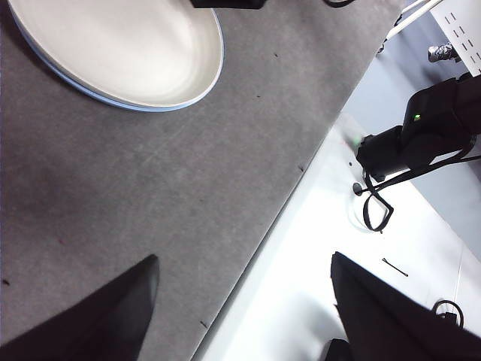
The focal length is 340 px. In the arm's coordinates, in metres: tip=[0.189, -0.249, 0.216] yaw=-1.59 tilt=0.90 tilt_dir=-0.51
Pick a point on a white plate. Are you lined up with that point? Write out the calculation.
White plate: at (147, 56)
Spot straight below the gripper: (125, 300)
Gap right in the image ≈ -0.013 m (as if seen from straight overhead; perspective puts the point's pixel right of the landing spot)
Gap up in the image ≈ 0.235 m
Image right, in the arm's axes = (cos(yaw), sin(yaw)) = (cos(-1.59), sin(-1.59)) = (-0.019, -1.000)
Image up, in the arm's axes = (-sin(yaw), cos(yaw)) = (1.000, -0.019)
Move = gap right × image right + gap up × image up = -0.013 × (-0.019, -1.000) + 0.235 × (1.000, -0.019) = (0.235, 0.009) m
New position = tip + move = (0.189, -0.249) + (0.235, 0.009) = (0.424, -0.240) m
Length of the move = √(0.235² + 0.009²) = 0.235 m
Lined up (within 0.02 m)? 0.235 ≥ 0.02, so no
